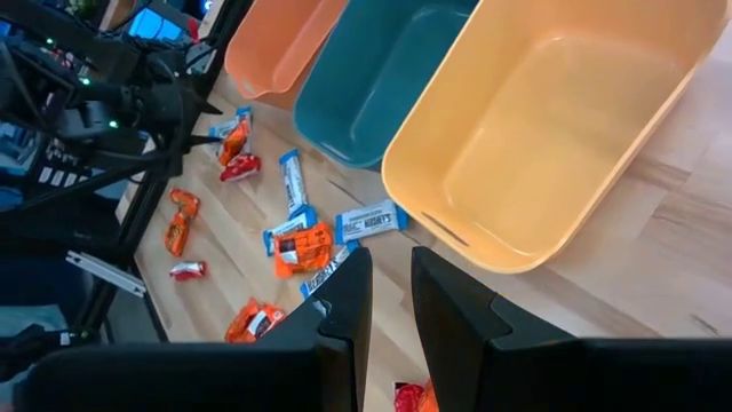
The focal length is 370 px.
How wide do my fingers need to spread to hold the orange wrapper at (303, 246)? 1.8 in
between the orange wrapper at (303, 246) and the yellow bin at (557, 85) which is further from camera The orange wrapper
